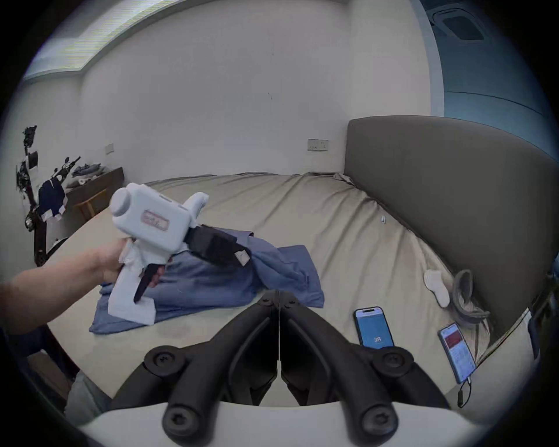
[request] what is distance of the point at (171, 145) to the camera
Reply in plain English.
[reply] About 117.1 centimeters.
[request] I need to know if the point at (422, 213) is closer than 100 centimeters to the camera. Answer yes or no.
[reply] Yes.
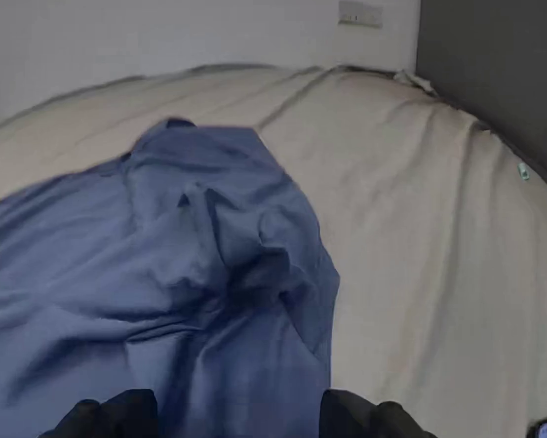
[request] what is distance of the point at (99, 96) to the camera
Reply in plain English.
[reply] About 82.2 centimeters.
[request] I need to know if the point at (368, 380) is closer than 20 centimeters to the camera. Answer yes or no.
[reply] Yes.
